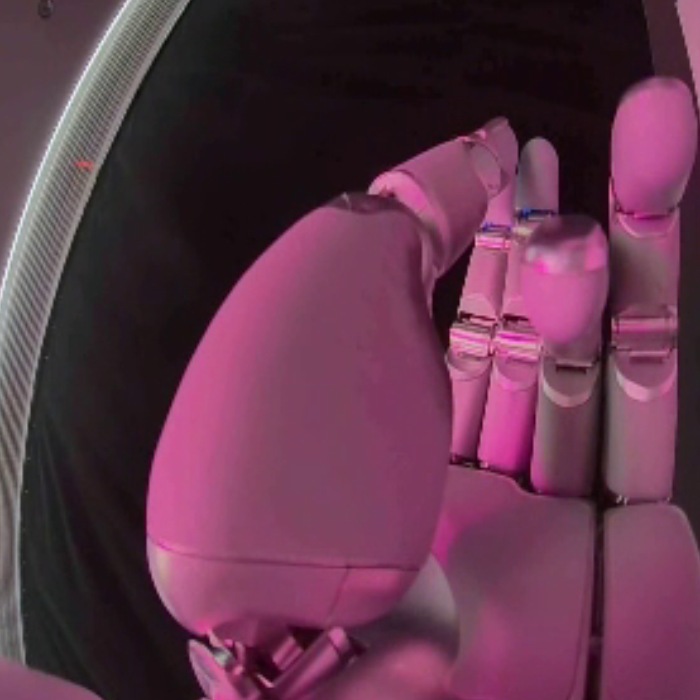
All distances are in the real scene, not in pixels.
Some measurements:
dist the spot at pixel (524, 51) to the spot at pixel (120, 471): 1226 millimetres
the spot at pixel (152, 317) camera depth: 776 millimetres
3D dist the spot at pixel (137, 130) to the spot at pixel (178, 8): 467 millimetres
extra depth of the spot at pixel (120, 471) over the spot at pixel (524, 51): 230 millimetres
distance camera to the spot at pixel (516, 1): 555 millimetres
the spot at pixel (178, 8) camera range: 973 millimetres
